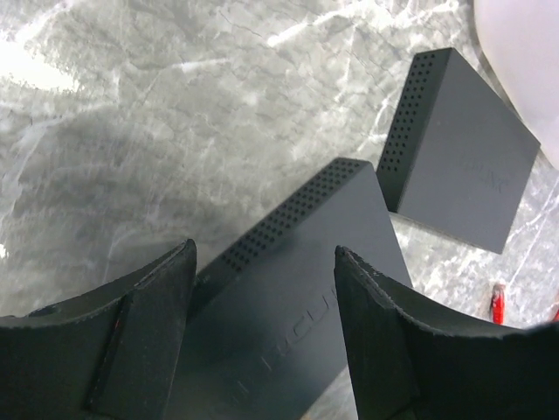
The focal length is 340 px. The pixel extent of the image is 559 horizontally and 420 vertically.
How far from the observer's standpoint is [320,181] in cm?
17.7

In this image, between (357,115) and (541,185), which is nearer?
(357,115)

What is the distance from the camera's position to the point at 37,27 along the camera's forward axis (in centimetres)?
10.9

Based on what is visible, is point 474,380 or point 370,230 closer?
point 474,380

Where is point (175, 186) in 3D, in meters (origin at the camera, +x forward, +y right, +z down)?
(0.146, -0.044, -0.011)

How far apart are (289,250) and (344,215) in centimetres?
3.5

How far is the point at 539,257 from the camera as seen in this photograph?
1.359 feet

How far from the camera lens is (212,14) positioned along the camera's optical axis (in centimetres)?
13.8

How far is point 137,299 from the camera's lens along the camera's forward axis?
88mm

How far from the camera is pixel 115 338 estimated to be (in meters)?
0.077

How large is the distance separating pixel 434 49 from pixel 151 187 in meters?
0.198

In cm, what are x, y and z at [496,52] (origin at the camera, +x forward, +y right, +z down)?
(23.5, 15.2, -11.1)

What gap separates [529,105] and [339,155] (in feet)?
0.615

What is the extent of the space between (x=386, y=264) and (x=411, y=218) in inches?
1.30

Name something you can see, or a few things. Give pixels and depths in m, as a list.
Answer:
- black switch [297, 289]: 0.163 m

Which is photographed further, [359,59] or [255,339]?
[359,59]

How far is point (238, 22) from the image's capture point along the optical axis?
0.475 feet

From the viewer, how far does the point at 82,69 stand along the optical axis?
118 millimetres
